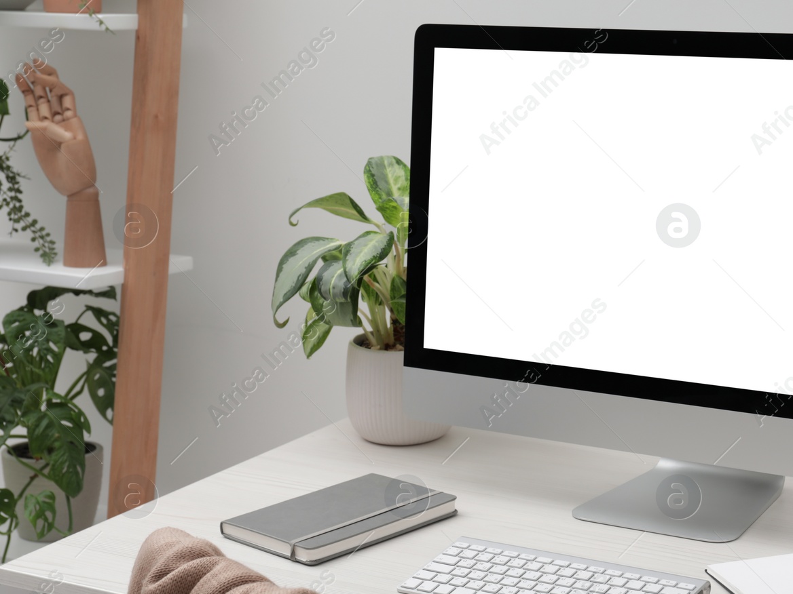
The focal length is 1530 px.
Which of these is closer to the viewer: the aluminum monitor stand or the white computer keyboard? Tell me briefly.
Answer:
The white computer keyboard is in front.
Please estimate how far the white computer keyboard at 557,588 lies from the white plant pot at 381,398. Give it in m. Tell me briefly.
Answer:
It comes to 0.48 m.
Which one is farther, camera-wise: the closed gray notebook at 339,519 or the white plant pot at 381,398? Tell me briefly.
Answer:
Looks like the white plant pot.
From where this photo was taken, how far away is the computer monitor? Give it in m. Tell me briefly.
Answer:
It's about 1.59 m away.
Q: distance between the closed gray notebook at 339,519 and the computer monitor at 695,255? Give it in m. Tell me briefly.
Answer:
I get 0.46 m.
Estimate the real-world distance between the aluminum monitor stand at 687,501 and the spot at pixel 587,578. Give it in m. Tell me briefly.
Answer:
Estimated: 0.26 m.
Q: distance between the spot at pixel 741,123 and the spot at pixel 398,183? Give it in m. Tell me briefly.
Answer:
I'd say 0.50 m.
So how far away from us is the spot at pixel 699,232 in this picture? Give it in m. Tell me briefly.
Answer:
It's 1.59 m away.
